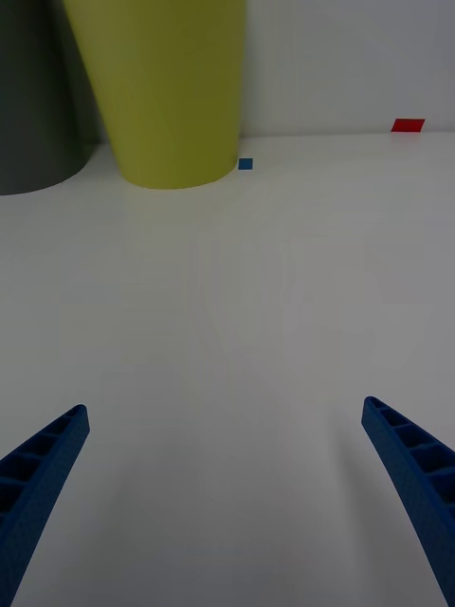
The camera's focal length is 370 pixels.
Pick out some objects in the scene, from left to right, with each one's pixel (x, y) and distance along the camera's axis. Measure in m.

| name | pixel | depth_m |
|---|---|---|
| dark gray cup | [41, 144] | 0.438 |
| yellow cup | [165, 76] | 0.357 |
| blue square sticker | [244, 163] | 0.495 |
| red sticker | [408, 125] | 0.558 |

